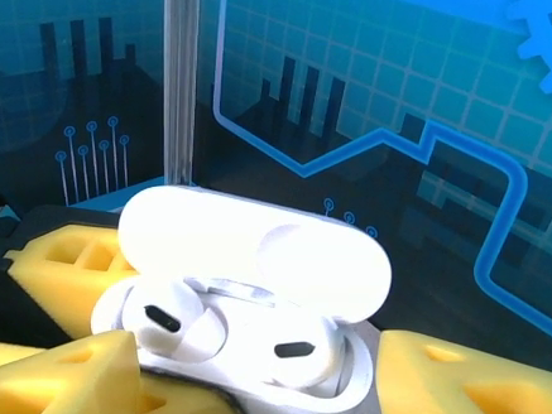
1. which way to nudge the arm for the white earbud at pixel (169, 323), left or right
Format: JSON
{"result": "left"}
